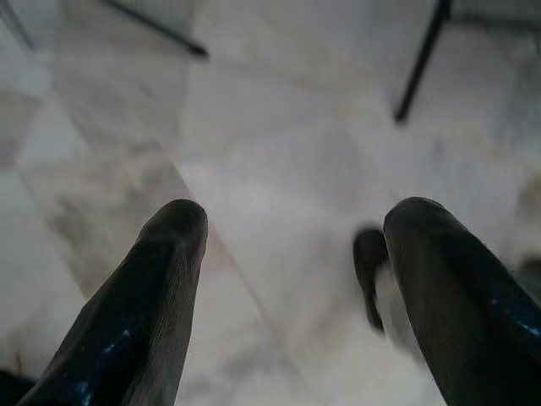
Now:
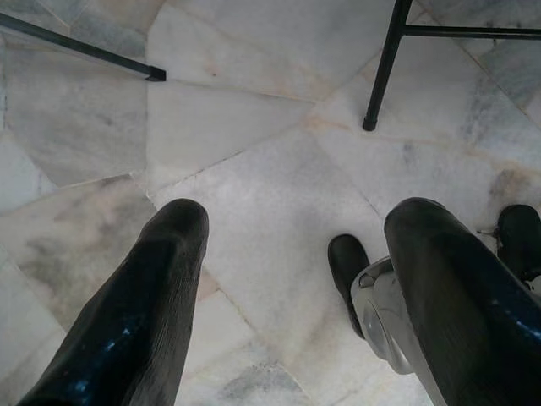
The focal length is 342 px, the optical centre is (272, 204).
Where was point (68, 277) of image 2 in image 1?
[89, 236]
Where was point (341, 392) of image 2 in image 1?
[344, 384]
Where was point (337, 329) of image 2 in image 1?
[347, 319]
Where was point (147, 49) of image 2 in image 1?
[192, 27]
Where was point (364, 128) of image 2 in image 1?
[396, 121]
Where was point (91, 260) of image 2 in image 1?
[113, 222]
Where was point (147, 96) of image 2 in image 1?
[187, 70]
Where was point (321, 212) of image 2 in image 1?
[344, 200]
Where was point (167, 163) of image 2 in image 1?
[198, 136]
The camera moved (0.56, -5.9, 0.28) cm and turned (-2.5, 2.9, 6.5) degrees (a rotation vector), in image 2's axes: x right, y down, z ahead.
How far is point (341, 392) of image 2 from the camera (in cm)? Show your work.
Same point in image 1: (344, 384)
Lens distortion: small
Without the rotation = (344, 384) rotated by (2.5, -2.9, -6.5) degrees = (343, 356)
Parallax in y = 356 - 392 = -36 px
Pixels from centre = 356 - 204 = 152 px
Depth = (focal length * move down - pixels from centre * move ahead) / parallax = (342 * (-5.9) - 152 * 0.28) / (-36) = (-2017.8 - 42.56) / (-36) = -2060.36 / (-36) = 57.2 cm
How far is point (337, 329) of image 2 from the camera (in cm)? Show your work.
Same point in image 1: (347, 319)
Lens distortion: small
Without the rotation = (347, 319) rotated by (2.5, -2.9, -6.5) degrees = (340, 294)
Parallax in y = 294 - 329 = -35 px
Pixels from centre = 294 - 204 = 90 px
Depth = (focal length * move down - pixels from centre * move ahead) / parallax = (342 * (-5.9) - 90 * 0.28) / (-35) = (-2017.8 - 25.2) / (-35) = -2043 / (-35) = 58.4 cm
